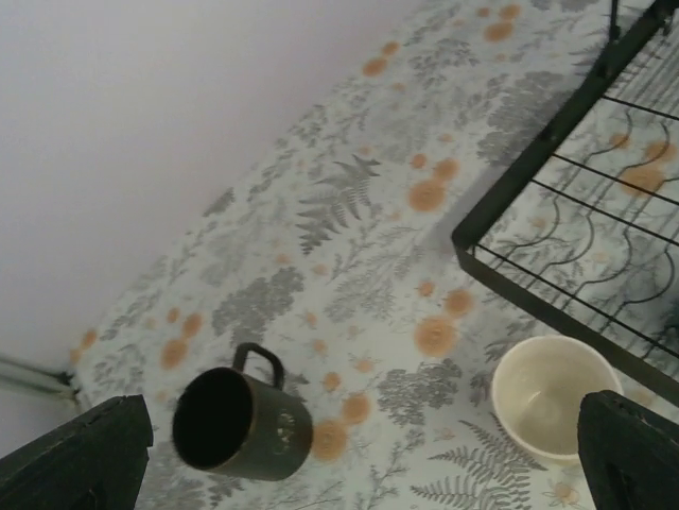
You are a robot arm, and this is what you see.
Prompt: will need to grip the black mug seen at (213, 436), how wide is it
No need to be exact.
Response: 96 mm.

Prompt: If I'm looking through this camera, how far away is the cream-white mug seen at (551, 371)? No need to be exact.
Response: 365 mm.

